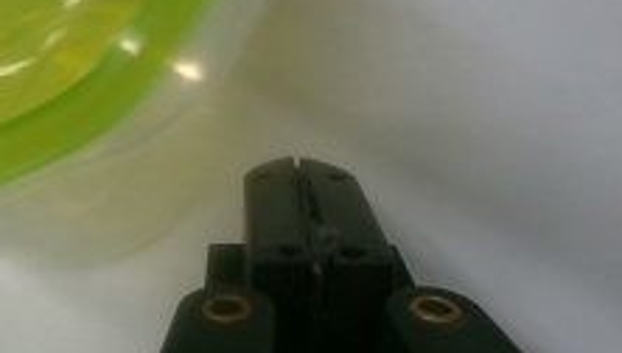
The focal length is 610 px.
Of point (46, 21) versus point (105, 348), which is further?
point (46, 21)

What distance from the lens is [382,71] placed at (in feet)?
0.467

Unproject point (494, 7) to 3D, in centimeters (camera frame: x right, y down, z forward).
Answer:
(4.2, -4.0, 14.9)

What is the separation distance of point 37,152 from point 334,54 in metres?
0.071

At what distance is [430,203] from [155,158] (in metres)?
0.060

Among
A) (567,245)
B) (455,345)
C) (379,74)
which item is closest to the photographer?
(455,345)

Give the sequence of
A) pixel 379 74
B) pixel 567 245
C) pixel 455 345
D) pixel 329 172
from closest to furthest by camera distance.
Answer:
pixel 455 345 → pixel 329 172 → pixel 567 245 → pixel 379 74

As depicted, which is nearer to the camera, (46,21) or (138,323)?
(138,323)

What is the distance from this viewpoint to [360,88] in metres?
0.141

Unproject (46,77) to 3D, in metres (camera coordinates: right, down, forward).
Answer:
(-0.063, -0.024, 0.138)

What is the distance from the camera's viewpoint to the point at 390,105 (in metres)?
0.138

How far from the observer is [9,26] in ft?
0.506

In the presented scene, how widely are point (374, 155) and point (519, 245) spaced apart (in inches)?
1.31

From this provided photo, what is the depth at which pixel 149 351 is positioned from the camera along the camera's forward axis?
0.111 metres

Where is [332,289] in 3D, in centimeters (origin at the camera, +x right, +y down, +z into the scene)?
(0.2, 1.4, 7.8)

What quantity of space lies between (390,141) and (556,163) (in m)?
0.033

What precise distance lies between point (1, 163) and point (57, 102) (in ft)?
0.061

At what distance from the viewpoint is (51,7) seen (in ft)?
0.512

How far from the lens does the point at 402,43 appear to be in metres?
0.146

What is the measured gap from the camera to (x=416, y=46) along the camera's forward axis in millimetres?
145

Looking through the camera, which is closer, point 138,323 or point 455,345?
point 455,345

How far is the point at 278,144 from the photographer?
135 millimetres

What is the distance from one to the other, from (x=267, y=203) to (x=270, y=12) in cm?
7.7
